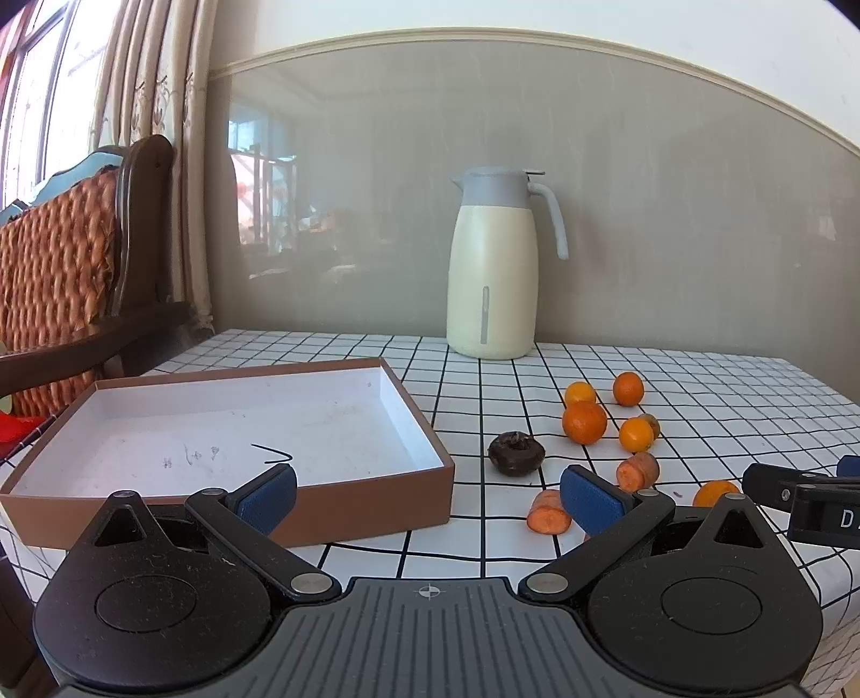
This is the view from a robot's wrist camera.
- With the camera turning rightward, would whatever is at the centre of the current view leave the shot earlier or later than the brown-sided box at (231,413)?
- Later.
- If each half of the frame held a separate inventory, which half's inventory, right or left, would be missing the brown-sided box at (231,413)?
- Right.
